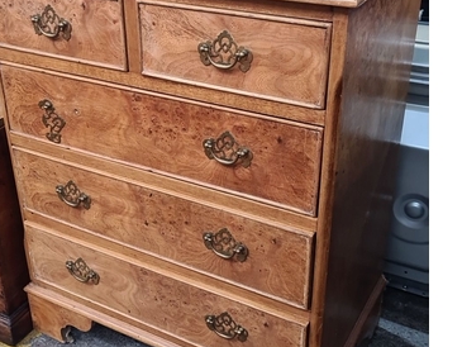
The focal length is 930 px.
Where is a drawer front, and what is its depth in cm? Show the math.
Pixel: (168, 137)
Endpoints: (4, 94), (318, 175)
Span in pixels = √((318 − 4)² + (175 − 94)²) = 324 px
Physical span ≈ 48.7 cm
Distance from the camera = focal length × physical span ÷ span in pixels = 930 × 48.7 ÷ 324 = 139.8 cm
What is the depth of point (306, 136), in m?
1.271
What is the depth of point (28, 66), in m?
1.495
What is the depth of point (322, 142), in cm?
126.5
